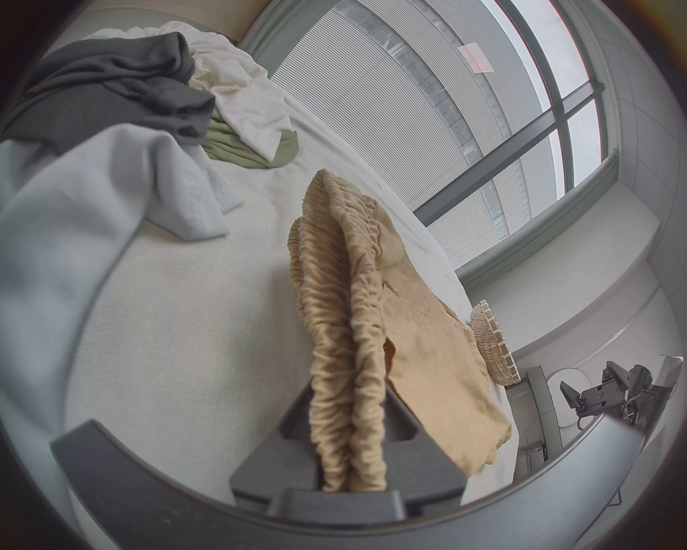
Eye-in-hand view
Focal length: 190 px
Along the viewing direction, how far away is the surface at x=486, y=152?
0.994 metres
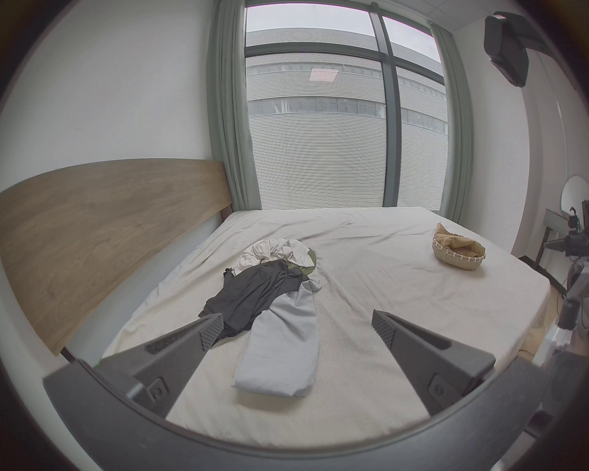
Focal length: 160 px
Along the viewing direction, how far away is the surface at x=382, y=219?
1.099 metres
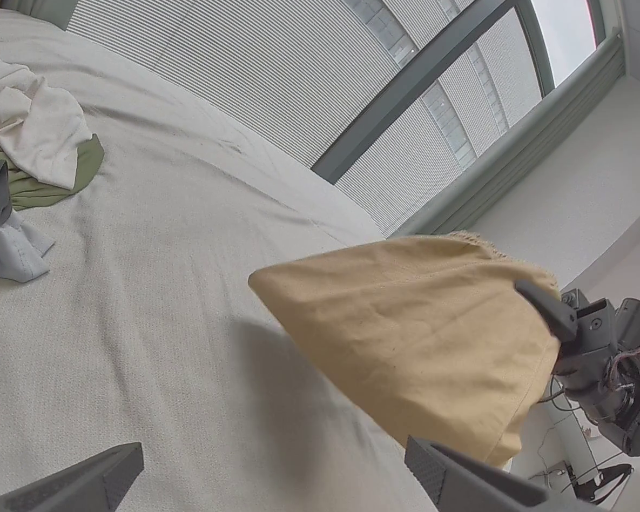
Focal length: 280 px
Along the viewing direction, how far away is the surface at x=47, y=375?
0.113 metres
